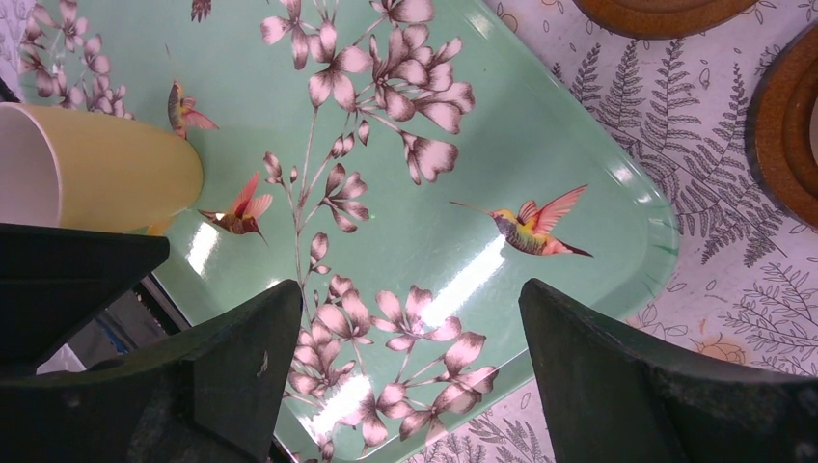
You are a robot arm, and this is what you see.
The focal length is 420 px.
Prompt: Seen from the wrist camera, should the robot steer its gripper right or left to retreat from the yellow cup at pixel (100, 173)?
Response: right

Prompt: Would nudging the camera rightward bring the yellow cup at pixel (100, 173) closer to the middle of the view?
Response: no

